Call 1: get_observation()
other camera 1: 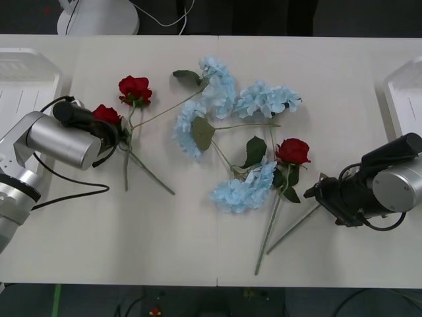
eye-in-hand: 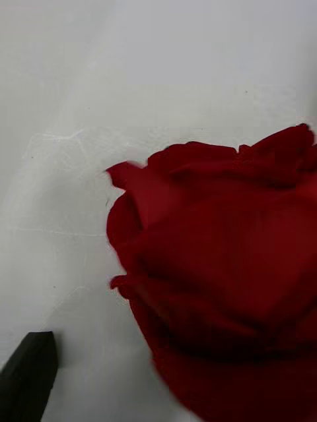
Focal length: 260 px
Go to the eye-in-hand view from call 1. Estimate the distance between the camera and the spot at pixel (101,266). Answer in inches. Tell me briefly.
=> 4.2 inches or so.
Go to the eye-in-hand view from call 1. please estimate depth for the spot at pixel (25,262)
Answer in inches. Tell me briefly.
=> 4.1 inches, roughly.
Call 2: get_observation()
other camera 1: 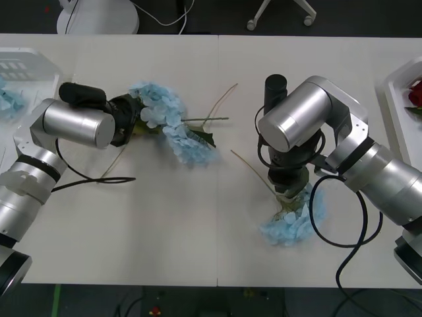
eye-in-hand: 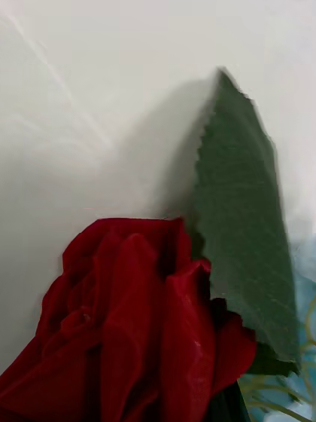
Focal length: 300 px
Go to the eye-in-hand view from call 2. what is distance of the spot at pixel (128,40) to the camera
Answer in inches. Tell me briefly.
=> The camera is 3.7 inches from the spot at pixel (128,40).
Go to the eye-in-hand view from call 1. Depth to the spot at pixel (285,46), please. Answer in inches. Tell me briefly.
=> 4.7 inches, roughly.
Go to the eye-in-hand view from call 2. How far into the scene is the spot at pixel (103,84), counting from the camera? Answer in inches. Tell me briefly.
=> The spot at pixel (103,84) sits about 3.7 inches away.
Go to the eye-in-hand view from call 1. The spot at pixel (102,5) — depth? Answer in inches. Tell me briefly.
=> Around 4.4 inches.
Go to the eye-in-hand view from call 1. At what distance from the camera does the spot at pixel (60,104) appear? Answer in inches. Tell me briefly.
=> About 4.3 inches from the camera.
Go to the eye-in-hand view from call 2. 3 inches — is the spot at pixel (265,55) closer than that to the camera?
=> no
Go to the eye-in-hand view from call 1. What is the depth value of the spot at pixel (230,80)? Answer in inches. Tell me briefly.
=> 4.6 inches from the camera.
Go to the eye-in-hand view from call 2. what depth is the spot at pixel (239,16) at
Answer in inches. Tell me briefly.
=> I'd estimate 4.5 inches.
